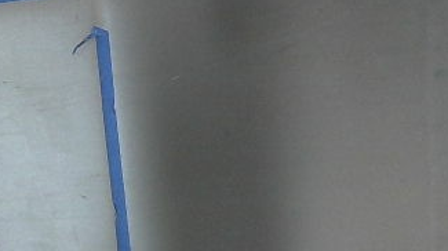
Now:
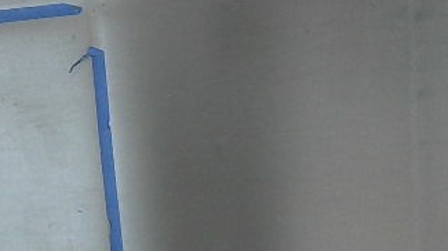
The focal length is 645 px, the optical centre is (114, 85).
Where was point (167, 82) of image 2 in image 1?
[174, 63]
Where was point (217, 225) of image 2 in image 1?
[225, 210]
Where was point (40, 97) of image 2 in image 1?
[42, 79]
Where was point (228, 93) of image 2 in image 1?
[237, 74]
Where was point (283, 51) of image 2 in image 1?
[294, 31]
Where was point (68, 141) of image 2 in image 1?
[71, 125]
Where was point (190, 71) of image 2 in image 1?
[198, 51]
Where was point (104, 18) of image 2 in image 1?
out of view
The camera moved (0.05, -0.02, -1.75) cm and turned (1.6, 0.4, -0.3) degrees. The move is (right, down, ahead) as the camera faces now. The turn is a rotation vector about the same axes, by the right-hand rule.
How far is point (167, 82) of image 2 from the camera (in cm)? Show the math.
Match in image 1: (174, 63)
Lens distortion: small
With the camera's turn undone = (174, 63) rotated by (-1.6, -0.4, 0.3) degrees = (169, 81)
Parallax in x = 169 − 167 = 2 px, too small to triangulate
Estimated depth ≈ 49.3 cm
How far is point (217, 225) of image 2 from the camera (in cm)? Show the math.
Match in image 1: (225, 210)
Lens distortion: small
With the camera's turn undone = (225, 210) rotated by (-1.6, -0.4, 0.3) degrees = (220, 229)
Parallax in y = 229 − 225 = 4 px, too small to triangulate
Estimated depth ≈ 51.0 cm
